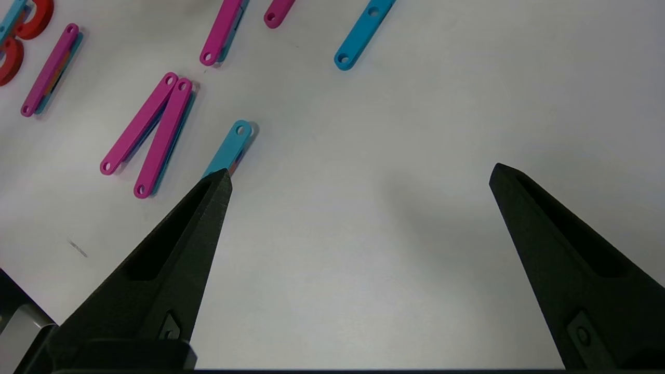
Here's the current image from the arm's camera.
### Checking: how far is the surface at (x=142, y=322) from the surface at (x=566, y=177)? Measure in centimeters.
That's roughly 26.8 centimeters.

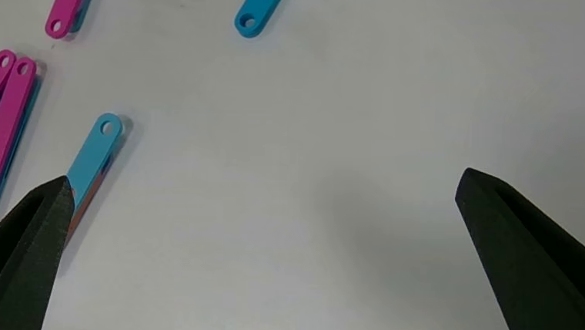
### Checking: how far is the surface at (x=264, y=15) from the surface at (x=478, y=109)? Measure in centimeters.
That's roughly 13.8 centimeters.

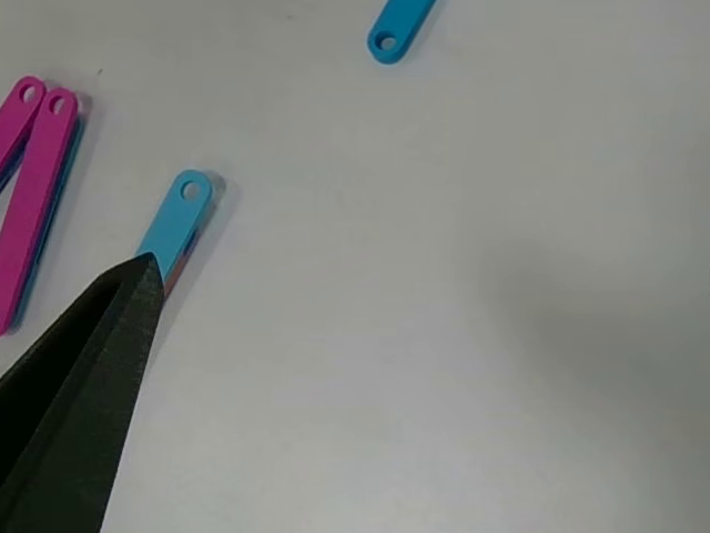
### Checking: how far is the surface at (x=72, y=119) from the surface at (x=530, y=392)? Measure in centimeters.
That's roughly 25.9 centimeters.

